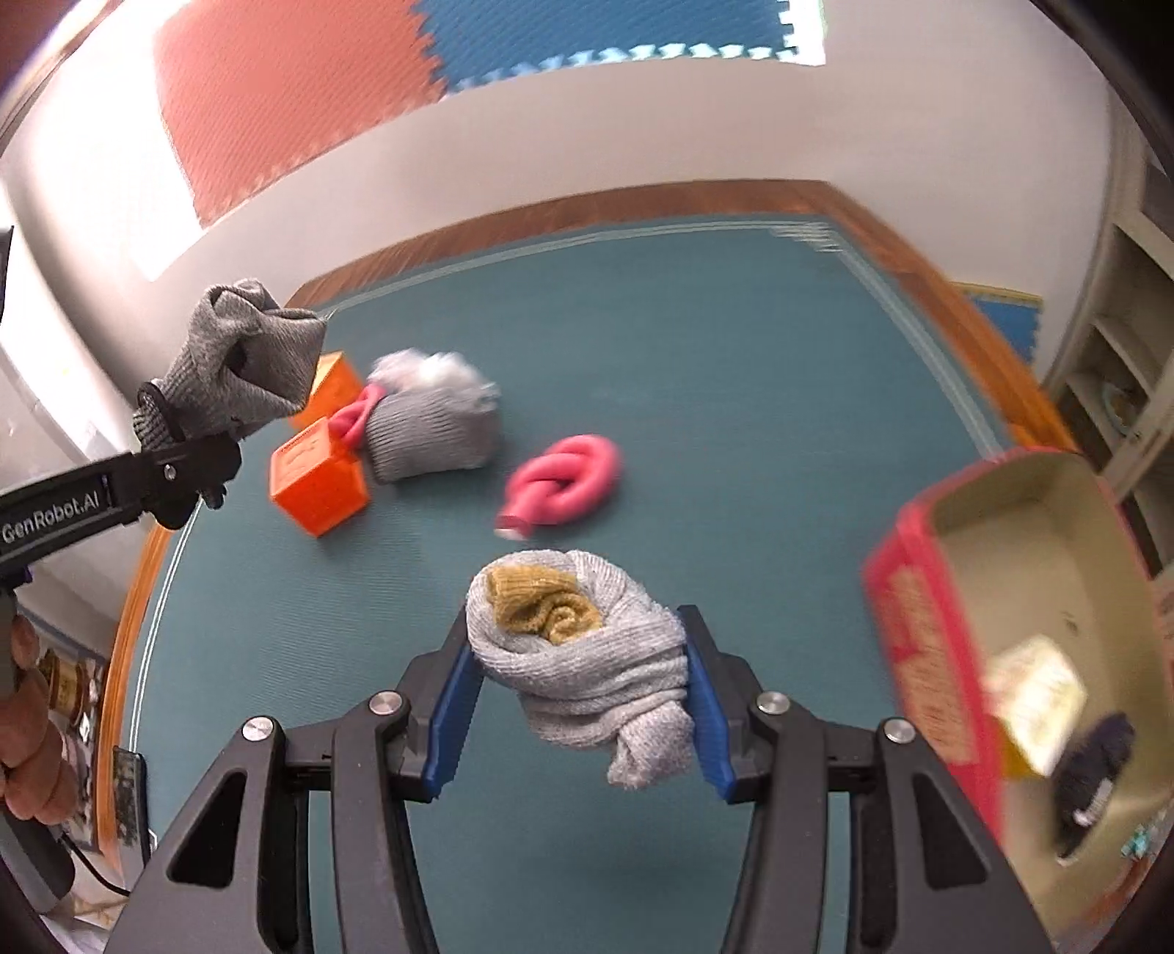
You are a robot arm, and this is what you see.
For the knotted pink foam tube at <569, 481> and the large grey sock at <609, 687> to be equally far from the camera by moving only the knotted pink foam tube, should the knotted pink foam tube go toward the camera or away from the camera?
Toward the camera
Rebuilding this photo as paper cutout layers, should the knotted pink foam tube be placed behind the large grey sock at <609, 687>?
Yes
